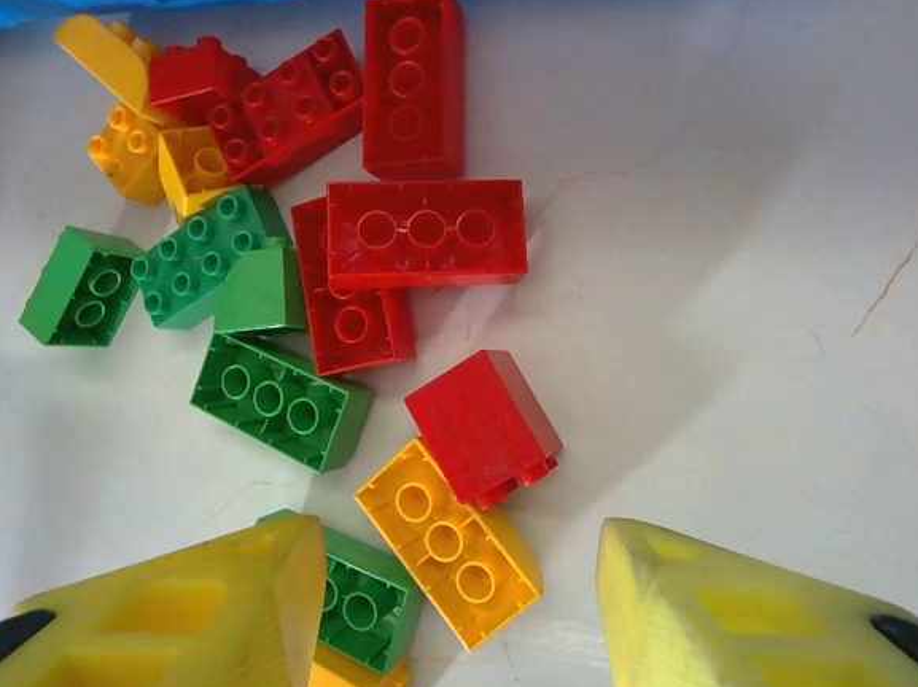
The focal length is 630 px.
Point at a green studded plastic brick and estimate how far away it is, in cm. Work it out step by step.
Location: (182, 272)
Endpoints: (146, 307), (277, 208)
Apparent span = sqrt((277 - 146)^2 + (307 - 208)^2) = 164 px
True span ≈ 6.7 cm
Distance = focal length * true span / apparent span = 630 * 6.7 / 164 = 25.7 cm
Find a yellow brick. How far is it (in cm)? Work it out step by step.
Location: (465, 555)
Endpoints: (393, 459), (513, 618)
Apparent span = sqrt((513 - 393)^2 + (618 - 459)^2) = 199 px
True span ≈ 6.3 cm
Distance = focal length * true span / apparent span = 630 * 6.3 / 199 = 19.9 cm
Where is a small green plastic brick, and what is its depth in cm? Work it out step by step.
Location: (77, 307)
Endpoints: (58, 343), (112, 235)
Apparent span = sqrt((112 - 58)^2 + (343 - 235)^2) = 121 px
True span ≈ 5.1 cm
Distance = focal length * true span / apparent span = 630 * 5.1 / 121 = 26.6 cm
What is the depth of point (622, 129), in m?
0.214
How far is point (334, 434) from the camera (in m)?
0.218
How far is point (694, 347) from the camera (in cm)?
20.2
